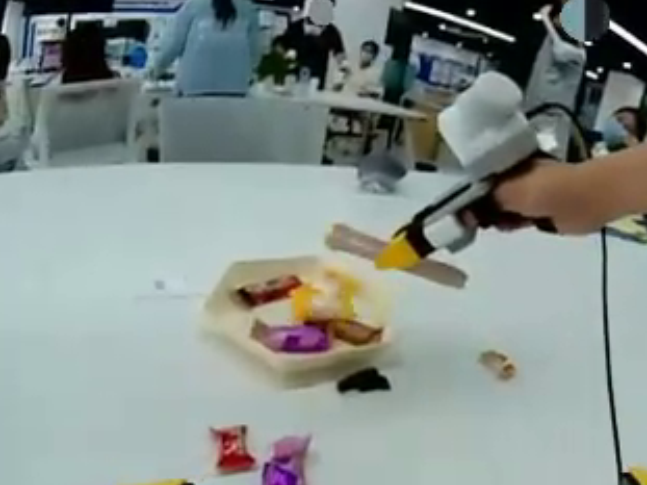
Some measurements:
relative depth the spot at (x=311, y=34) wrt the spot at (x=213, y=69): 157.0 cm.
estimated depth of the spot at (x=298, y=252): 66.3 cm.
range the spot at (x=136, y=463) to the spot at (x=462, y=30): 625.9 cm.
